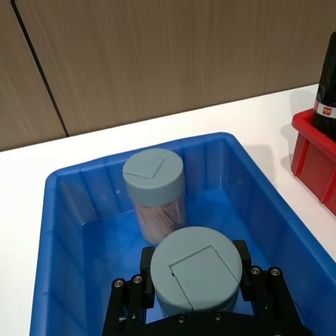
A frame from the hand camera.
[request] Camera distance of the spot at (x=261, y=129)? No need to be exact. Answer in a sentence.
[reply] In this image, the depth of the spot at (x=261, y=129) is roughly 40 cm.
[request] quick q: the spot at (x=131, y=111) farther from cam than the spot at (x=135, y=210)? Yes or no?
[reply] Yes.
[request] Is the gap between the camera and the blue box at pixel (x=70, y=210) smaller than 30 cm? Yes or no?
[reply] Yes.
[request] Along the viewing direction, how far away is the spot at (x=288, y=321)? No need to be exact. Answer in a sentence.
[reply] From the lens, the spot at (x=288, y=321) is about 13 cm away.
[request] Quick sanity check: the spot at (x=209, y=111) more than 30 cm out from the camera? Yes or no?
[reply] Yes.
[request] The spot at (x=86, y=89) is how far from the camera? No need to be exact. Answer in a sentence.
[reply] Judging by eye, the spot at (x=86, y=89) is 39 cm from the camera.
